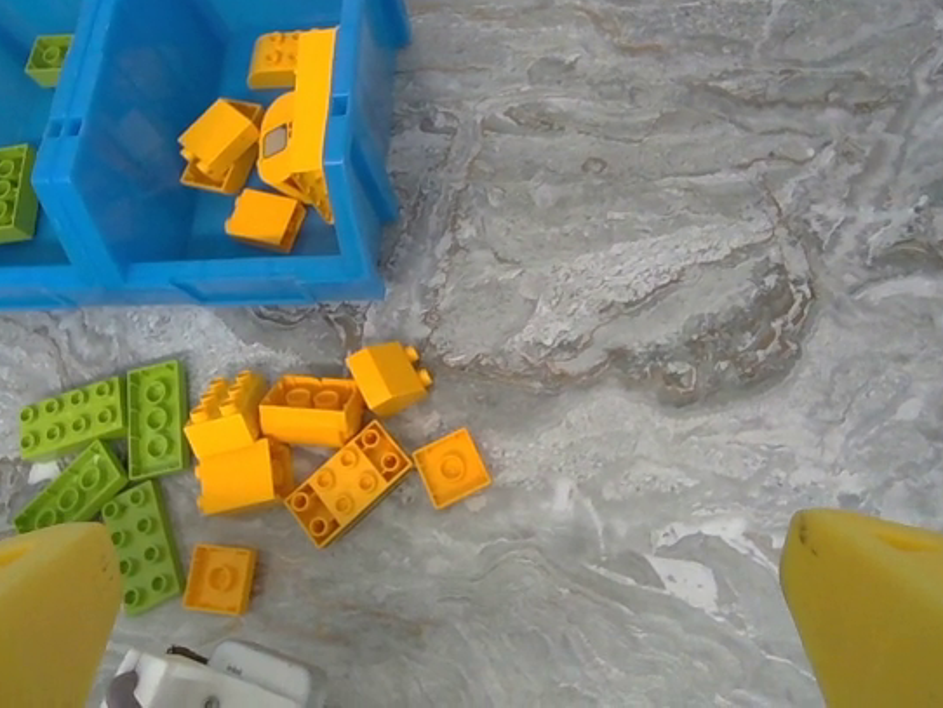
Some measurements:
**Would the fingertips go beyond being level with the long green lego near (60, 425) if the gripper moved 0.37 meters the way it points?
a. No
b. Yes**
b

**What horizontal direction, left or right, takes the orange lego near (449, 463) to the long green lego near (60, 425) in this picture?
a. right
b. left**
b

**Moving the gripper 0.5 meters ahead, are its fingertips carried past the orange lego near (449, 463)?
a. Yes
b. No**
a

